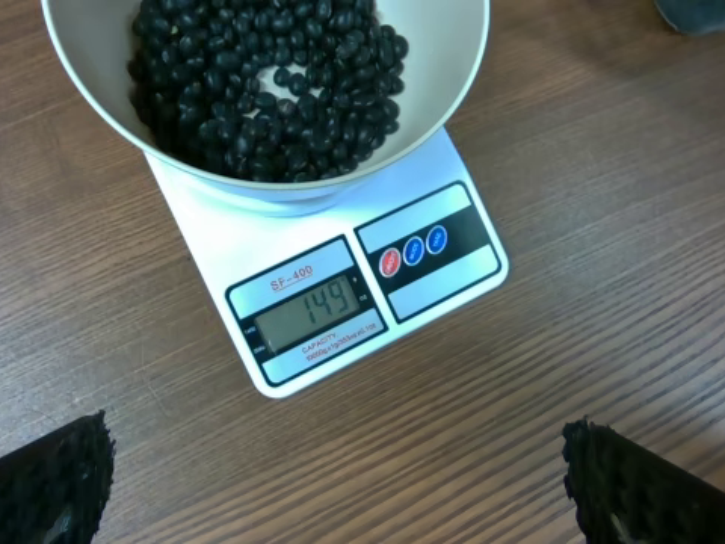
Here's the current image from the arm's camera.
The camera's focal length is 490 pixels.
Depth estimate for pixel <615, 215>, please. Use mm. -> roughly 311 mm
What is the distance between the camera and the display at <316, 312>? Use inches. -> roughly 10.0 in
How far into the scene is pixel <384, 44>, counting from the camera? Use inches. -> roughly 9.7 in
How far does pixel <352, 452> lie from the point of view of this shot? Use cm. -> roughly 26.5 cm
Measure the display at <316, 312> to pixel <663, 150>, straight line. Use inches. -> roughly 9.9 in
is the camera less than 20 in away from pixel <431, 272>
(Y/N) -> Y
